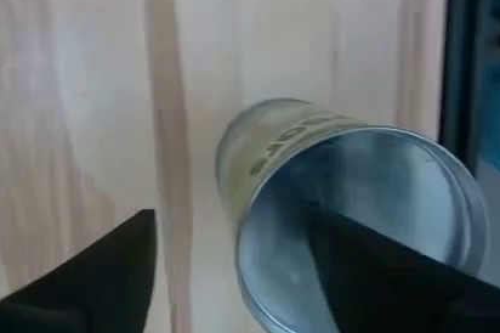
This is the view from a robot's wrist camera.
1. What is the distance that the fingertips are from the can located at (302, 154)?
approximately 0.028 meters
